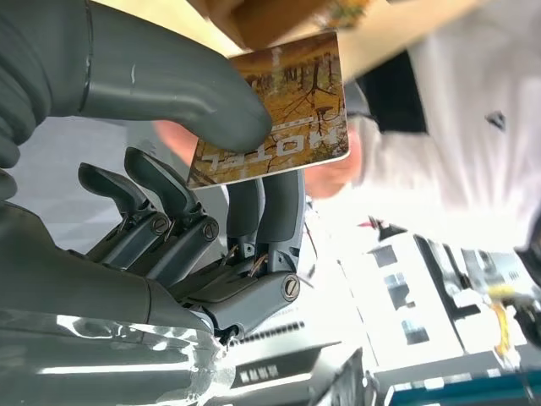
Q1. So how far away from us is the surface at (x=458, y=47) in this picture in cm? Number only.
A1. 56.8

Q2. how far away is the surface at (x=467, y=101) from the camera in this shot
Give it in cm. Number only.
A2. 56.0

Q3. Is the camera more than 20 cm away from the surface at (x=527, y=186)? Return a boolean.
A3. True

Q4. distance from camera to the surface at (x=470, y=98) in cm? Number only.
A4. 55.9

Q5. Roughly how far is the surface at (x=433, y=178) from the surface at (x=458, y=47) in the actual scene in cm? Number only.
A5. 19.9

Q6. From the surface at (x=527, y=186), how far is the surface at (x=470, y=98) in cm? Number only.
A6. 14.9

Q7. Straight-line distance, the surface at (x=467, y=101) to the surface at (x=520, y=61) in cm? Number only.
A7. 8.7

